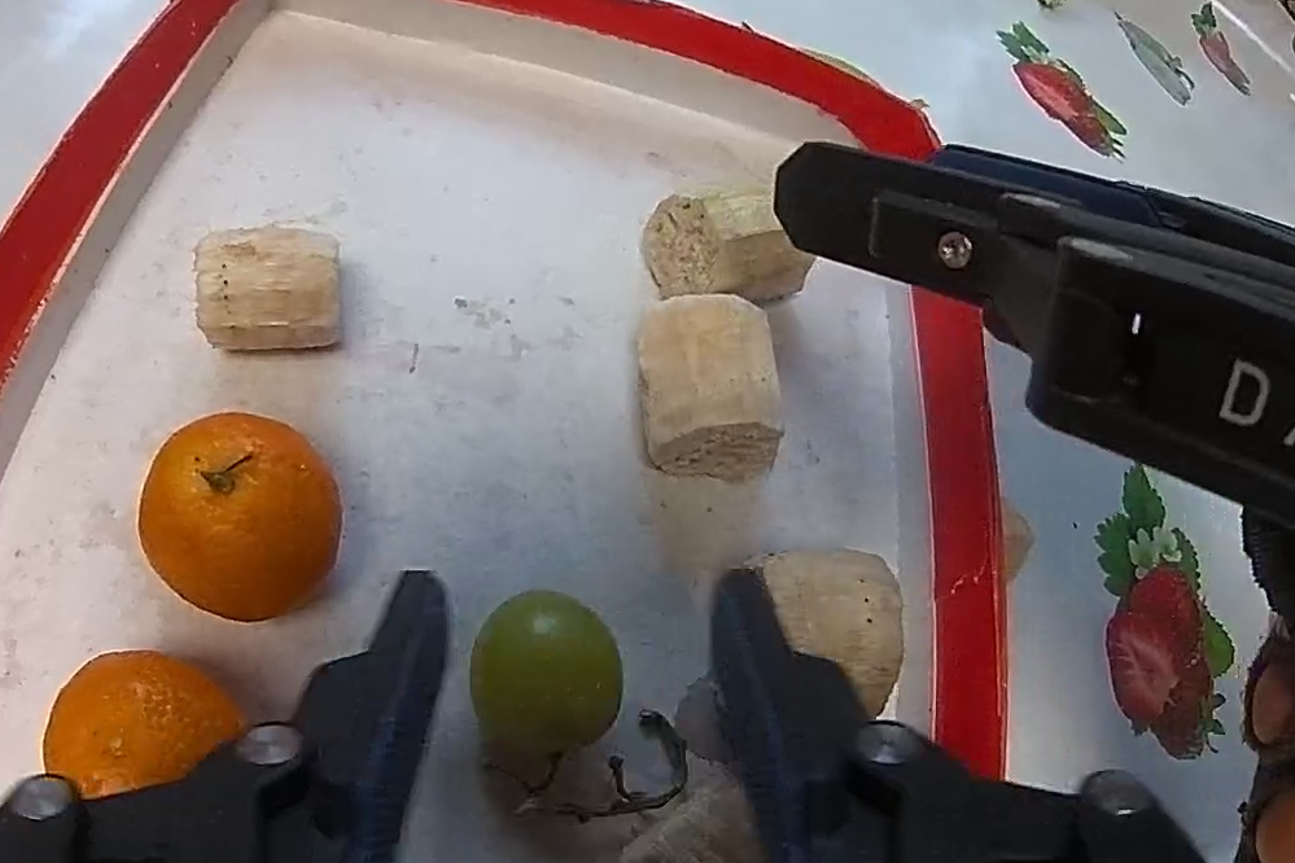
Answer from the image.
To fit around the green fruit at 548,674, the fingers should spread 1.0 inches.
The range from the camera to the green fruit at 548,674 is 4.7 inches.
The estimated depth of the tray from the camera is 7.9 inches.
